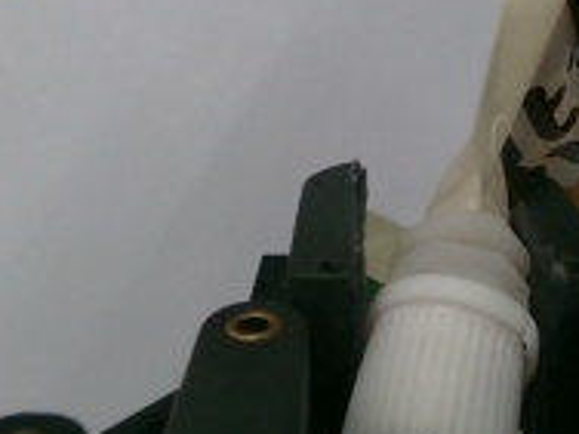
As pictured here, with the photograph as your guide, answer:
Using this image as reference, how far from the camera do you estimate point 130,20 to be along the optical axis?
0.375 m

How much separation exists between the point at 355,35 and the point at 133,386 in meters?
0.199

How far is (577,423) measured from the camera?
0.240 ft

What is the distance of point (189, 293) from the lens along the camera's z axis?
0.288 meters

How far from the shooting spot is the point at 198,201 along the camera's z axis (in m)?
0.309

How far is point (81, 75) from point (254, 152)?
112mm

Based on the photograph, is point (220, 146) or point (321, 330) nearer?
point (321, 330)

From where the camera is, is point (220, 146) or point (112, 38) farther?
point (112, 38)

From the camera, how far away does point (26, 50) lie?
0.377 meters

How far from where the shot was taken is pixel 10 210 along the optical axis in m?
0.326

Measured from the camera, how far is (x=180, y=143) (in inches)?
12.89

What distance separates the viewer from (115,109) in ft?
1.131

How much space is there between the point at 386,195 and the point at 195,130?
3.96 inches

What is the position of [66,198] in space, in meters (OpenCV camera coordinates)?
(-0.103, -0.009, 0.323)

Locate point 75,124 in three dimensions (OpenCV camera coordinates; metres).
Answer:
(-0.106, -0.047, 0.345)

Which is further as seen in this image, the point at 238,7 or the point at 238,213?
the point at 238,7

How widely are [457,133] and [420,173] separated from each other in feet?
0.090

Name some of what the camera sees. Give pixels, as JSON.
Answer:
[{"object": "pouch", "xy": [565, 106]}]
